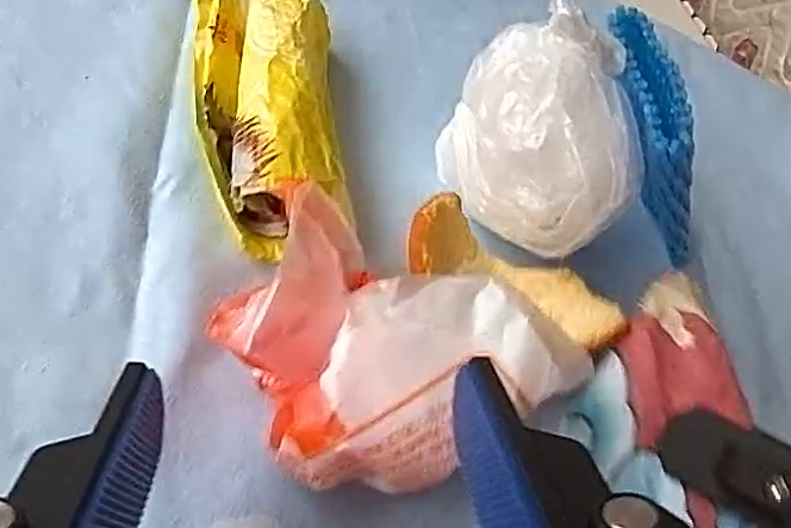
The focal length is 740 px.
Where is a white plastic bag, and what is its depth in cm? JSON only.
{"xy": [540, 156], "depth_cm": 18.5}
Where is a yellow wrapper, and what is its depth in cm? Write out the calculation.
Pixel: (261, 54)
Edge pixels: (199, 125), (331, 110)
Apparent size = √((331 - 199)² + (125 - 110)²) = 133 px
Real size ≈ 3.7 cm
Distance from the camera = focal length · real size / apparent size = 740 · 3.7 / 133 = 20.6 cm
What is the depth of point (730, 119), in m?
0.331
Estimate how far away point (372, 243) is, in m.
0.207
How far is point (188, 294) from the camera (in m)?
0.176
